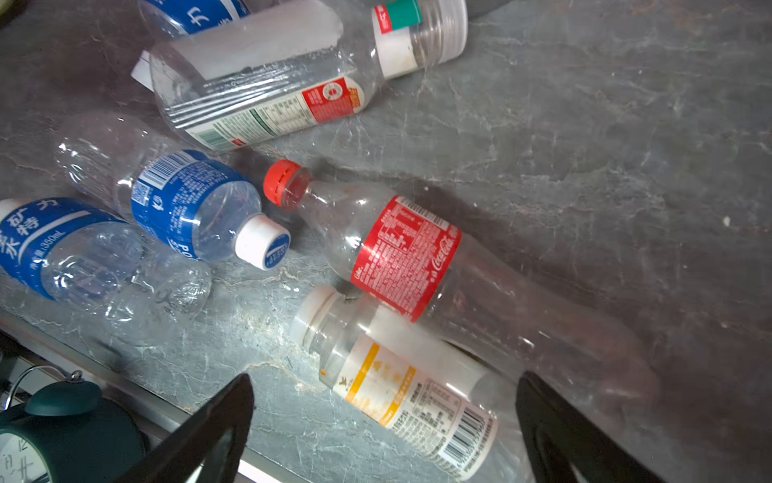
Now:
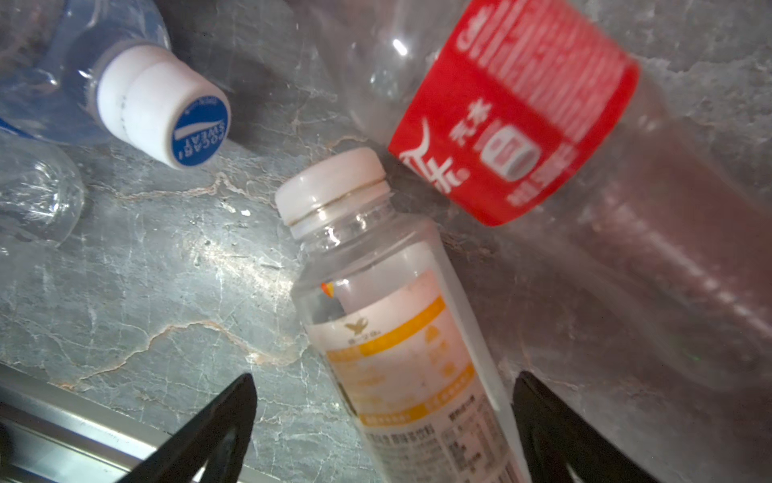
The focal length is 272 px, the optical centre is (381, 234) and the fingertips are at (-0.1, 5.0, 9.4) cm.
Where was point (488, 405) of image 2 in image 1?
[434, 383]
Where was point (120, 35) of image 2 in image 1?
[248, 213]
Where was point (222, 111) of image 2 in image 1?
[287, 238]
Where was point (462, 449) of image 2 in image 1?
[428, 415]
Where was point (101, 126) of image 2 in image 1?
[232, 253]
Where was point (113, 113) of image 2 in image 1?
[241, 249]
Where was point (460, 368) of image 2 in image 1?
[404, 373]
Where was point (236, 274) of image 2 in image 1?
[290, 329]
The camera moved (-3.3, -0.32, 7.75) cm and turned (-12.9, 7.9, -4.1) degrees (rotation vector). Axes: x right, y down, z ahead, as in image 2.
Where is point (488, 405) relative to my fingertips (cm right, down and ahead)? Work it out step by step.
Same point in image 1: (434, 383)
Lens distortion: small
Corrected for the turn = (434, 383) rotated by (12.9, -7.9, 4.1) degrees = (385, 311)
Parallax in x = 385 − 488 = -103 px
Pixels from centre = 385 − 381 = 4 px
Depth = (focal length × move right − pixels from centre × move ahead) / parallax = (272 × (-3.3) − 4 × 7.75) / (-103) = (-897.6 − 31) / (-103) = -928.6 / (-103) = 9.0 cm
Right of the camera ≈ 3.6 cm
Down from the camera ≈ 5.3 cm
Offset = (right, down, depth) − fingertips = (3.6, 5.3, 9.0) − (-0.1, 5.0, 9.4) = (3.7, 0.3, -0.4) cm
Between the fingers? maybe
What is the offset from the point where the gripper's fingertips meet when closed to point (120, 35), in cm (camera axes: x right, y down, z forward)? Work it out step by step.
Same point in image 1: (248, 213)
Lens distortion: small, but non-square pixels can throw off triangulation
Depth by eye ≈ 8.1 cm
Right of the camera ≈ -7.9 cm
Down from the camera ≈ -5.6 cm
Offset = (right, down, depth) − fingertips = (-7.9, -5.6, 8.1) − (-0.1, 5.0, 9.4) = (-7.8, -10.6, -1.3) cm
Between the fingers? no
